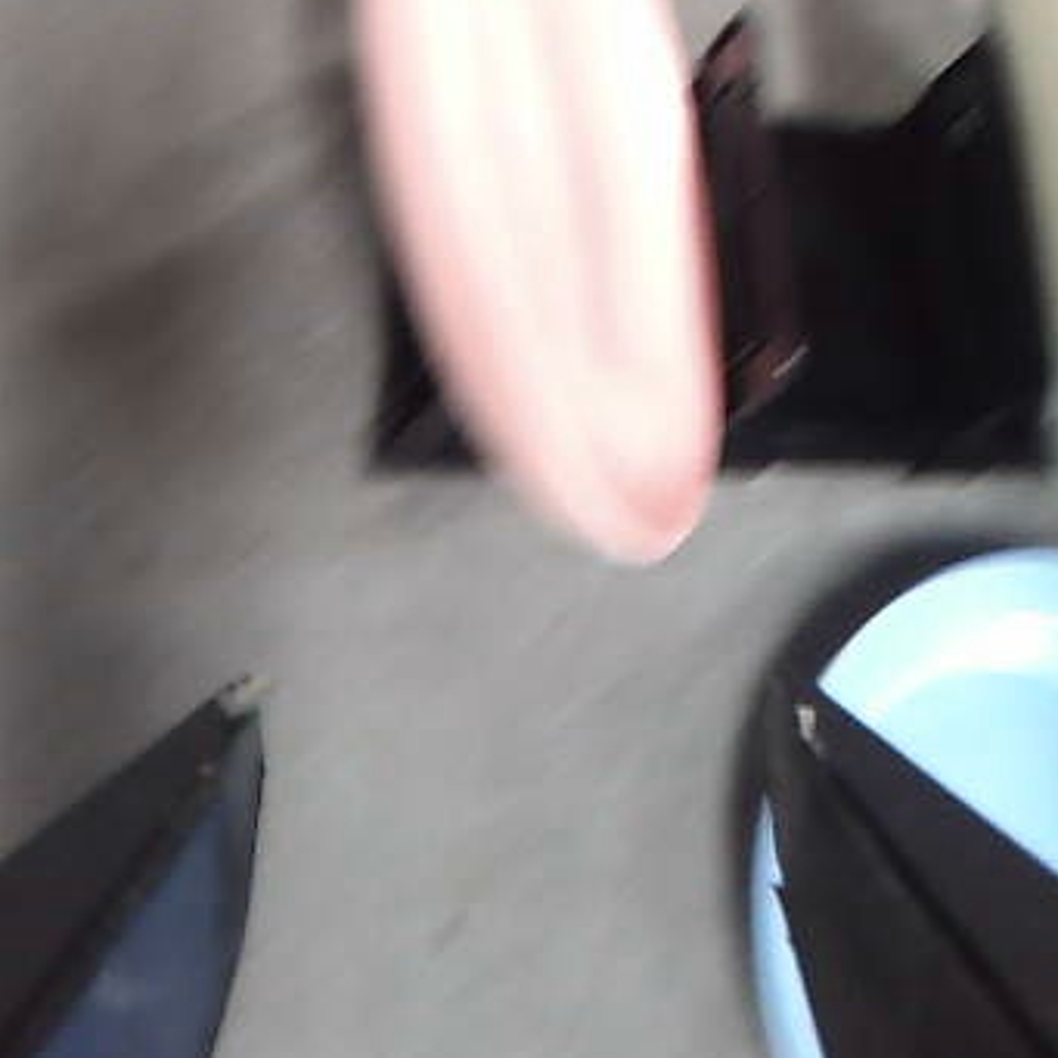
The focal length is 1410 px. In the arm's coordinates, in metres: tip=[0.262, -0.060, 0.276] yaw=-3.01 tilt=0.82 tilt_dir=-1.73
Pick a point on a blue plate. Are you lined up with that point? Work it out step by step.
Blue plate: pixel (1056, 684)
Going straight down, the gripper lands at: (214, 911)
Gap right in the picture ≈ 0.246 m
Gap up in the picture ≈ 0.067 m
Picture right, in the arm's axes = (cos(yaw), sin(yaw)) = (cos(-3.01), sin(-3.01)) = (-0.991, -0.131)
Picture up, in the arm's axes = (-sin(yaw), cos(yaw)) = (0.131, -0.991)
Move = gap right × picture right + gap up × picture up = 0.246 × (-0.991, -0.131) + 0.067 × (0.131, -0.991) = (-0.235, -0.099) m
Target = tip + move = (0.262, -0.060) + (-0.235, -0.099) = (0.027, -0.159) m
Distance to move = √((-0.235)² + (-0.099)²) = 0.255 m
Lined up (within 0.02 m)? 0.255 ≥ 0.02, so no
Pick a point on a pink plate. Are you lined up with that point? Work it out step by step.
Pink plate: pixel (525, 63)
Going straight down, the gripper lands at: (214, 911)
Gap right in the picture ≈ 0.055 m
Gap up in the picture ≈ 0.206 m
Picture right, in the arm's axes = (cos(yaw), sin(yaw)) = (cos(-3.01), sin(-3.01)) = (-0.991, -0.131)
Picture up, in the arm's axes = (-sin(yaw), cos(yaw)) = (0.131, -0.991)
Move = gap right × picture right + gap up × picture up = 0.055 × (-0.991, -0.131) + 0.206 × (0.131, -0.991) = (-0.028, -0.211) m
Target = tip + move = (0.262, -0.060) + (-0.028, -0.211) = (0.234, -0.271) m
Distance to move = √((-0.028)² + (-0.211)²) = 0.213 m
Lined up (within 0.02 m)? 0.213 ≥ 0.02, so no
